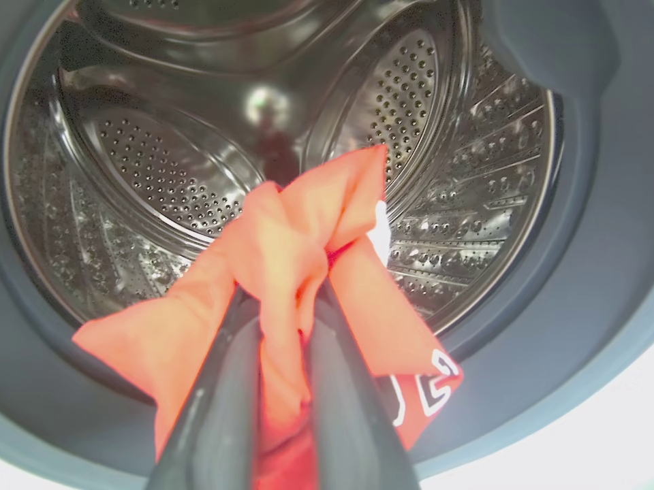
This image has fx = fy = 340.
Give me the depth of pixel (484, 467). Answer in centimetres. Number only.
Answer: 25.1
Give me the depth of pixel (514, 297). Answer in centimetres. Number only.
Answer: 25.8
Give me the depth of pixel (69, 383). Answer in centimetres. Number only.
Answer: 17.3
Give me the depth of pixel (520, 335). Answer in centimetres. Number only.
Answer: 24.2
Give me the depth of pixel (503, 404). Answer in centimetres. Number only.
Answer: 23.2
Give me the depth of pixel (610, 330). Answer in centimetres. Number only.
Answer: 18.7
